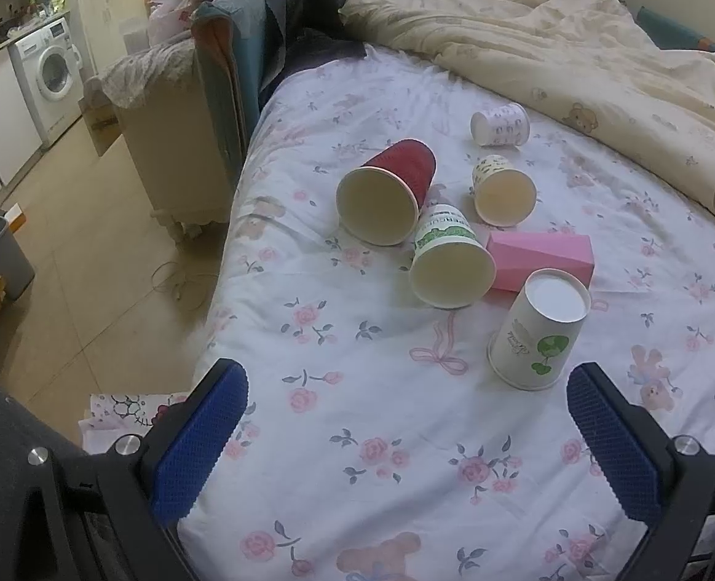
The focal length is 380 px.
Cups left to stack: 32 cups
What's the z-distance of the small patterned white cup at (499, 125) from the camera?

483 mm.

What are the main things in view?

Paper cups, a pink object, bedding, a washing machine

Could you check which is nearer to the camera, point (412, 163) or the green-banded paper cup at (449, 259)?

The green-banded paper cup at (449, 259).

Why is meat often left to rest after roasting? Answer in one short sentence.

Resting helps the meat keep its juices when it is cut.

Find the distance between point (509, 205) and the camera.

385 mm.

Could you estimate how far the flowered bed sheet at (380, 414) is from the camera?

268 mm.

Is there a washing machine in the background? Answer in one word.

Yes

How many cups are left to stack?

32 cups

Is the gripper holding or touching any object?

The gripper is open and isn't holding anything.

